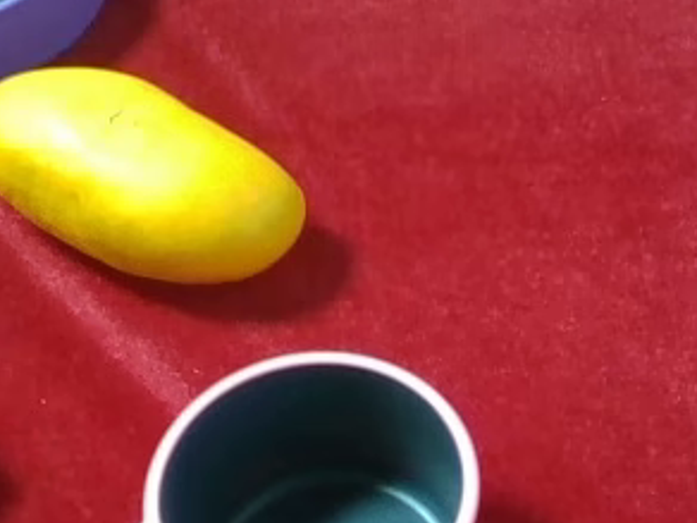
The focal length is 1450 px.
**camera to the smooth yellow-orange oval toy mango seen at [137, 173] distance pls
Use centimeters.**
The smooth yellow-orange oval toy mango seen at [137, 173] is at a depth of 46.5 cm.

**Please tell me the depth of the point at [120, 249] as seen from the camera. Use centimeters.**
The estimated depth of the point at [120, 249] from the camera is 47.6 cm.

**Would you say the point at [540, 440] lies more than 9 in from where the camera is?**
yes

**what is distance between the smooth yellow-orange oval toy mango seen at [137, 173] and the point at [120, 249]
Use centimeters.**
As the crow flies, the smooth yellow-orange oval toy mango seen at [137, 173] to the point at [120, 249] is 2.8 cm.

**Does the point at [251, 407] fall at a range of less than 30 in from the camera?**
yes

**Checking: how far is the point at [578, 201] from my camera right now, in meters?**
The point at [578, 201] lies at roughly 0.513 m from the camera.

